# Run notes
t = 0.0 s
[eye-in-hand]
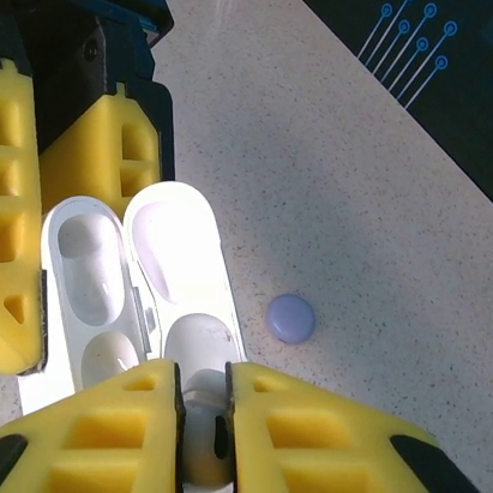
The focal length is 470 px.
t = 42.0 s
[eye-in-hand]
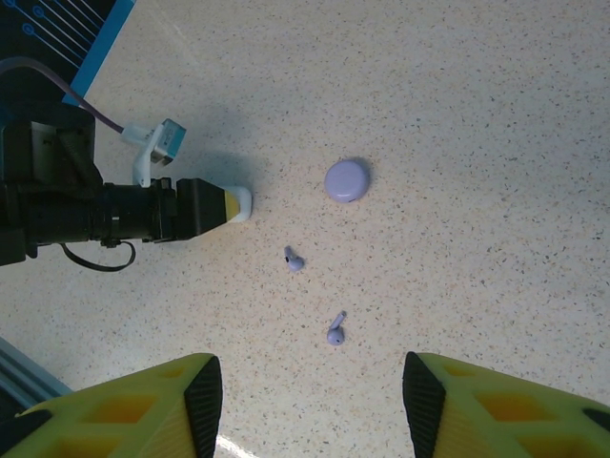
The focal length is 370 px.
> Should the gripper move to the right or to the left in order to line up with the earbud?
Right
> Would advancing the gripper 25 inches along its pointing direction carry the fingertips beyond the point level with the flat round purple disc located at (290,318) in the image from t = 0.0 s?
Yes
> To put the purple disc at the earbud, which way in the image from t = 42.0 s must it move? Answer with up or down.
Down
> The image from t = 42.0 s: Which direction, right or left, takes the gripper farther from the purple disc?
Left
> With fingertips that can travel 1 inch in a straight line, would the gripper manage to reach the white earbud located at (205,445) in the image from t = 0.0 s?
Yes
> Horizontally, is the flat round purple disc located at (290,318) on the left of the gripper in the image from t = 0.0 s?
No
